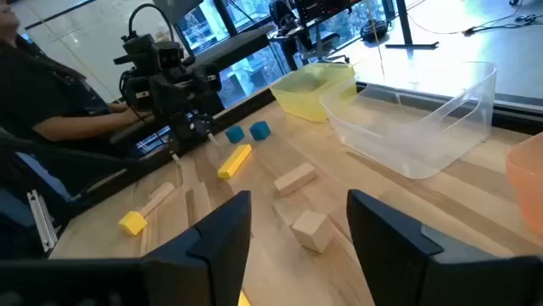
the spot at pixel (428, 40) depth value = 253.9 centimetres
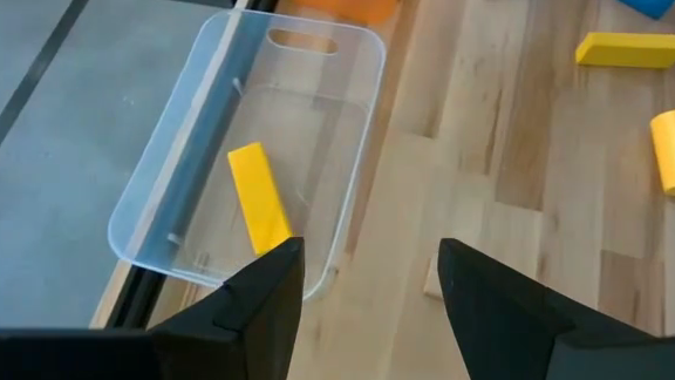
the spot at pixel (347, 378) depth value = 26.5 centimetres
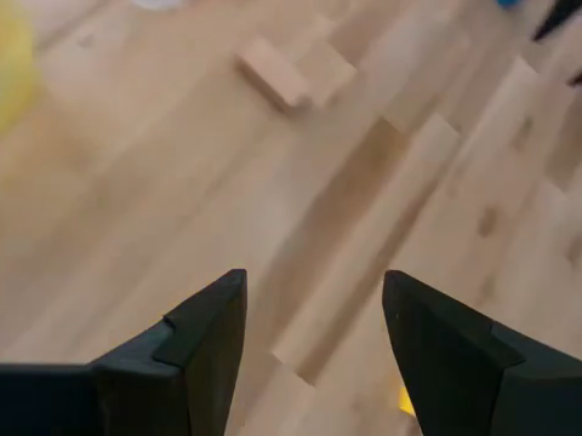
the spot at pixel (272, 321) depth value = 29.9 centimetres
